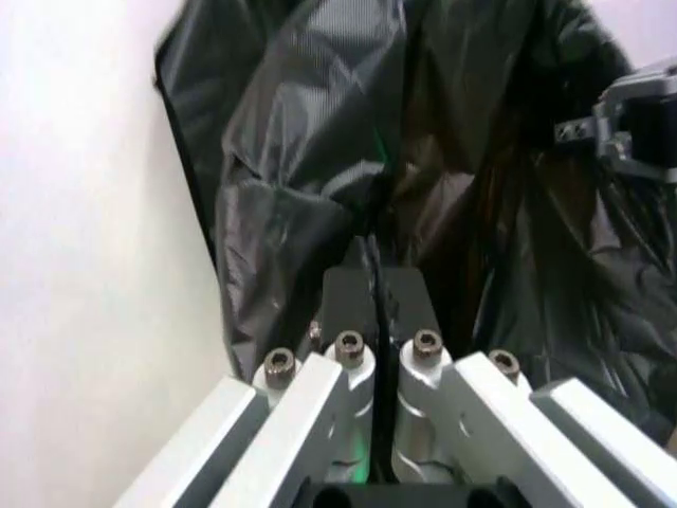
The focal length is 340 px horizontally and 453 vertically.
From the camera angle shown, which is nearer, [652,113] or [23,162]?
[652,113]

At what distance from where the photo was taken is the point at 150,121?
40.3 cm

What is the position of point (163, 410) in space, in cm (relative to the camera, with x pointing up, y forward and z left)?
(-16.8, 50.0, 25.3)

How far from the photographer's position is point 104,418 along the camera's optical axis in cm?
45.3

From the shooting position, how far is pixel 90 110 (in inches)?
14.45

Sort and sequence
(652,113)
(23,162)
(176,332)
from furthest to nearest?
(176,332) > (23,162) > (652,113)

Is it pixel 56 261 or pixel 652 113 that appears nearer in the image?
pixel 652 113

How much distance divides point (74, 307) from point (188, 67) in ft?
0.824

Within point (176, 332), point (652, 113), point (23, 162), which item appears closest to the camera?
point (652, 113)

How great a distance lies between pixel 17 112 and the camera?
13.17 inches

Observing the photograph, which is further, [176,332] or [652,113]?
[176,332]

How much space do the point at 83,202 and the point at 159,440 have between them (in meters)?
0.281

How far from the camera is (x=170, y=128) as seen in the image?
1.371 ft

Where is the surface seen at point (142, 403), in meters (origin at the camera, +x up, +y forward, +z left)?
(-0.154, 0.478, 0.272)

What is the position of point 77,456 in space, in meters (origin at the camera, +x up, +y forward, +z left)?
(-0.196, 0.444, 0.338)

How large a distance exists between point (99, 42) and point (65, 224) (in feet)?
0.503

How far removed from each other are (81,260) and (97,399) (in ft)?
0.471

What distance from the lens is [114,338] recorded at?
437 millimetres

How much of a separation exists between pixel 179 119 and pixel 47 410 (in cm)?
31.0

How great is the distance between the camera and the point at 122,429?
471mm

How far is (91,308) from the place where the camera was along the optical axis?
1.353 feet

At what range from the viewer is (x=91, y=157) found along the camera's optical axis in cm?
37.7

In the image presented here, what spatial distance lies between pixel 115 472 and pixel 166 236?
0.870 ft
